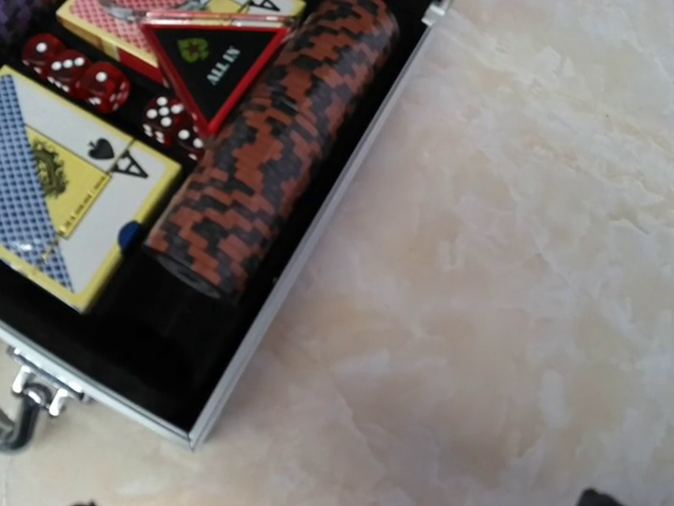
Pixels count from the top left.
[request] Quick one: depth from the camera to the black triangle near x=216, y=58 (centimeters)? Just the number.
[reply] 20.7
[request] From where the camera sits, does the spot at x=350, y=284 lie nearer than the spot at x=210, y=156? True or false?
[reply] false
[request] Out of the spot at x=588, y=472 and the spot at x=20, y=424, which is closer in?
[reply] spot at x=20, y=424
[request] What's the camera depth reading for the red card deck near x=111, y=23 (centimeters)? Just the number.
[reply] 20.7
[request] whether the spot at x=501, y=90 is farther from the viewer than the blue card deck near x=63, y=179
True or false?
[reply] true
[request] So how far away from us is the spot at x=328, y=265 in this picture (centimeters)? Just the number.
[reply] 22.3
